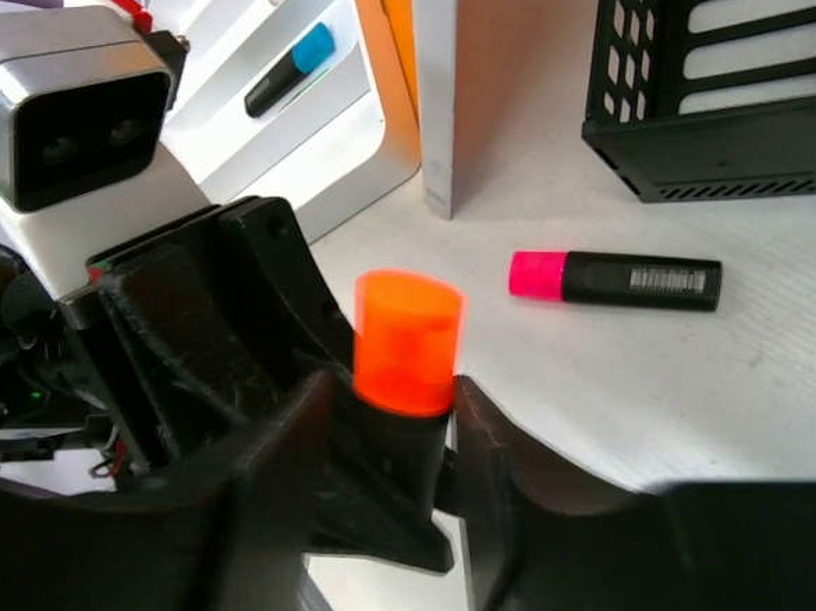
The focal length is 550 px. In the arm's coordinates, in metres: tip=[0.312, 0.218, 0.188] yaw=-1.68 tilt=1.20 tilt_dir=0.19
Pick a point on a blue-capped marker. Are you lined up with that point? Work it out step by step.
Blue-capped marker: at (288, 68)
Spot straight below the gripper: (390, 387)
Offset right in the image ~ -0.222 m
Offset up in the image ~ 0.283 m
Image right, in the arm's axes = (cos(yaw), sin(yaw)) = (cos(-1.68), sin(-1.68)) = (-0.109, -0.994)
Image up, in the arm's axes = (-sin(yaw), cos(yaw)) = (0.994, -0.109)
Move = offset right * image right + offset up * image up = -0.222 * (-0.109, -0.994) + 0.283 * (0.994, -0.109) = (0.305, 0.190) m
New position = tip + move = (0.312, 0.218) + (0.305, 0.190) = (0.617, 0.408) m
Distance to move = sqrt(0.305**2 + 0.190**2) = 0.359 m
Lined up (within 0.02 m)? 0.359 >= 0.02, so no
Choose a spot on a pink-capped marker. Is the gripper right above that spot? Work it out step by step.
Pink-capped marker: at (616, 279)
Spot straight below the gripper: (390, 387)
Offset right in the image ~ 0.019 m
Offset up in the image ~ 0.065 m
Image right, in the arm's axes = (cos(yaw), sin(yaw)) = (cos(-1.68), sin(-1.68)) = (-0.109, -0.994)
Image up, in the arm's axes = (-sin(yaw), cos(yaw)) = (0.994, -0.109)
Move = offset right * image right + offset up * image up = 0.019 * (-0.109, -0.994) + 0.065 * (0.994, -0.109) = (0.063, -0.026) m
New position = tip + move = (0.312, 0.218) + (0.063, -0.026) = (0.375, 0.192) m
Distance to move = sqrt(0.063**2 + (-0.026)**2) = 0.068 m
Lined up (within 0.02 m)? 0.068 >= 0.02, so no
